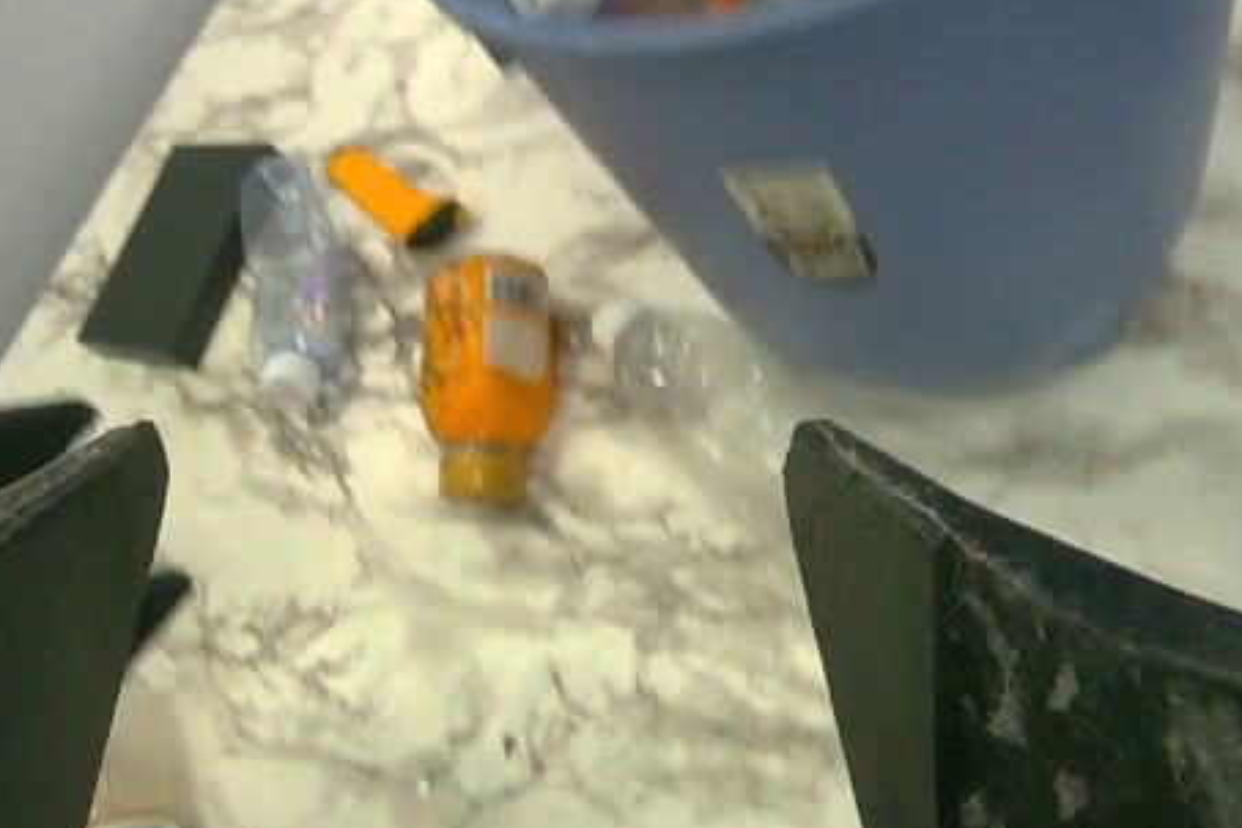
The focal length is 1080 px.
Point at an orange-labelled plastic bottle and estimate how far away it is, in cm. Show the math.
Location: (489, 379)
Edge pixels: (489, 256), (489, 503)
Span in the image = 503 - 256 = 247 px
Actual span: about 11.7 cm
Depth = focal length * actual span / span in the image = 1080 * 11.7 / 247 = 51.2 cm
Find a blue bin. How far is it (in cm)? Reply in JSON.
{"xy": [1002, 94], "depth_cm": 25.5}
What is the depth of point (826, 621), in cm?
13.0
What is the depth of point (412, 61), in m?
0.73
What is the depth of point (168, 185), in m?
0.75
